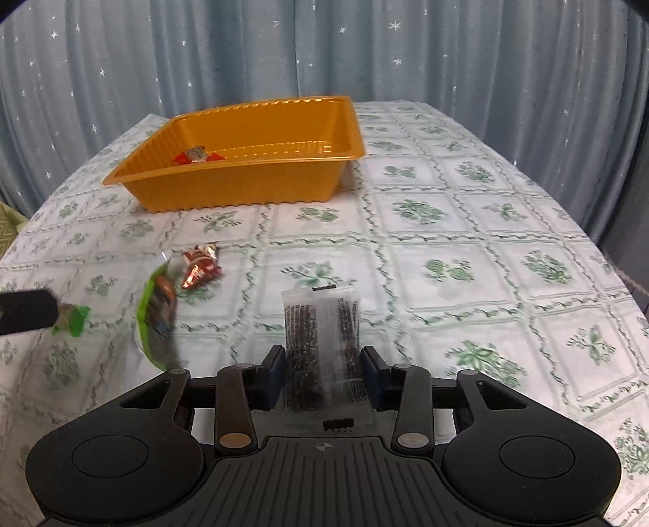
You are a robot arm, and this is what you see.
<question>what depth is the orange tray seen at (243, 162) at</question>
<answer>Approximately 243 millimetres.</answer>
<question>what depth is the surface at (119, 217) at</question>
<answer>Approximately 316 millimetres.</answer>
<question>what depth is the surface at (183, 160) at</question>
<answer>Approximately 352 millimetres.</answer>
